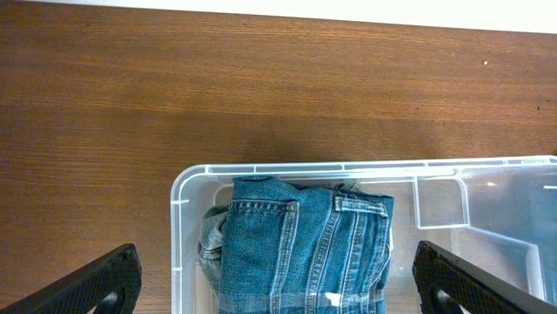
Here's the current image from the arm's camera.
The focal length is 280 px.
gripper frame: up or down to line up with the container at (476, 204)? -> down
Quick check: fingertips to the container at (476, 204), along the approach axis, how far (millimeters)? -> 268
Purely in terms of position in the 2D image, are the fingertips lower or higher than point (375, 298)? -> higher
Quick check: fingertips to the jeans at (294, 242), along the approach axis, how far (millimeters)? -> 134
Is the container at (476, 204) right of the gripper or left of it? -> right
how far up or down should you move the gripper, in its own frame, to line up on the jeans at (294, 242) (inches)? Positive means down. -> 4.6
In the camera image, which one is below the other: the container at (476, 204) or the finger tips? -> the finger tips
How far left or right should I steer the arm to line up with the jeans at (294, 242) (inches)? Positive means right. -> 0.6
